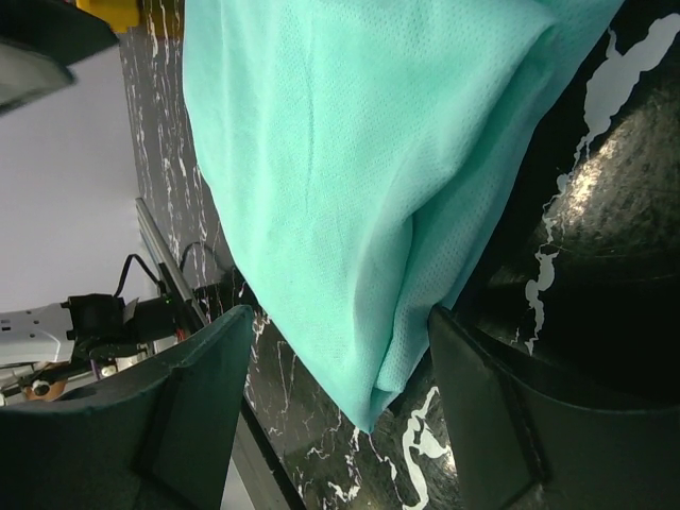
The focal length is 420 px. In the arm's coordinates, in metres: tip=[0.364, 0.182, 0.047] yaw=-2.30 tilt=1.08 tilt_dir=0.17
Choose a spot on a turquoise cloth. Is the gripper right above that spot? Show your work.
Turquoise cloth: pixel (362, 128)
Going straight down, the gripper lands at: (350, 310)
Gap right in the picture ~ 0.004 m
Gap up in the picture ~ 0.064 m
Picture right, in the arm's axes = (cos(yaw), sin(yaw)) = (cos(-2.30), sin(-2.30)) = (-0.666, -0.746)
Picture up, in the arm's axes = (-sin(yaw), cos(yaw)) = (0.746, -0.666)
Move = gap right * picture right + gap up * picture up = 0.004 * (-0.666, -0.746) + 0.064 * (0.746, -0.666) = (0.045, -0.046) m
New position = tip + move = (0.364, 0.182) + (0.045, -0.046) = (0.409, 0.136) m
Distance to move = sqrt(0.045**2 + (-0.046)**2) = 0.064 m
Lined up (within 0.02 m)? 0.064 >= 0.02, so no
